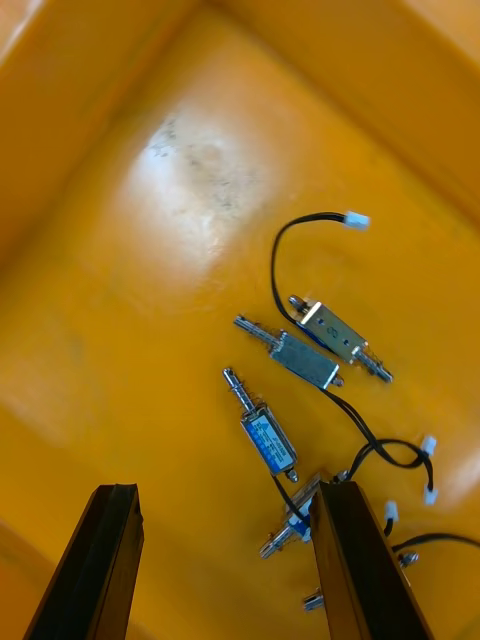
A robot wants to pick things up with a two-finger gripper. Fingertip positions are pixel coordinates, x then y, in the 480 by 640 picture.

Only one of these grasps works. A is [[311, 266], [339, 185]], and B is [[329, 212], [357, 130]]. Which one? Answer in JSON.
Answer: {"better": "A", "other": "finger_hits_object"}

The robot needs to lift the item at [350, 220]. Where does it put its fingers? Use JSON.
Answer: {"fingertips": [[314, 254], [332, 197]]}

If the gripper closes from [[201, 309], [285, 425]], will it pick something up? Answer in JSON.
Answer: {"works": false, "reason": "finger_hits_object"}

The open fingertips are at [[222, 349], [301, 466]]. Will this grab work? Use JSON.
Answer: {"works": true}

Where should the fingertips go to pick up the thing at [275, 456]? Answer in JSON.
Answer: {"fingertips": [[223, 432], [287, 394]]}

